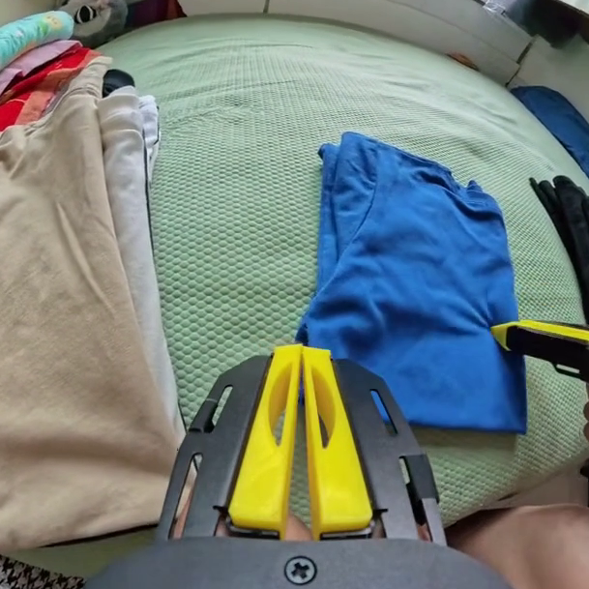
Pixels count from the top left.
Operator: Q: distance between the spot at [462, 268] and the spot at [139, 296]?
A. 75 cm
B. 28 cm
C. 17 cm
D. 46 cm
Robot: B
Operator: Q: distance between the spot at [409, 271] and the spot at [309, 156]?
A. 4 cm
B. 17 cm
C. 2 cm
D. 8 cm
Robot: B
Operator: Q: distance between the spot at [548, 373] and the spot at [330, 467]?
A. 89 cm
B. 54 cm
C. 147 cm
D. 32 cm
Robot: D
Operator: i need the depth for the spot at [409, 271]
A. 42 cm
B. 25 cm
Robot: B
